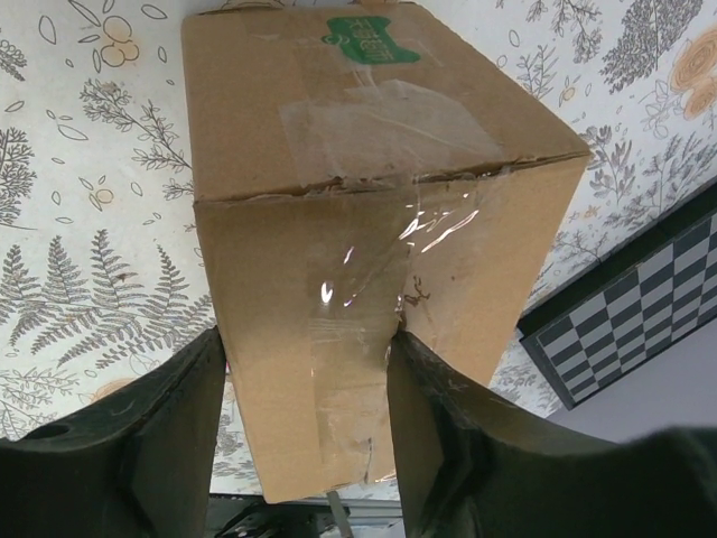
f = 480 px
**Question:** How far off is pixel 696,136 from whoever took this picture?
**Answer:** 38.1 cm

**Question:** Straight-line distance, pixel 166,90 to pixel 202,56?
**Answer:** 5.0 cm

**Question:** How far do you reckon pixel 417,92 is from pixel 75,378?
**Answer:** 25.9 cm

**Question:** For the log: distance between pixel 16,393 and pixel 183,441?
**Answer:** 25.3 cm

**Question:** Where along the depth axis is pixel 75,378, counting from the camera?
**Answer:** 27.5 cm

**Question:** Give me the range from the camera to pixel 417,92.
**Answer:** 13.6 cm

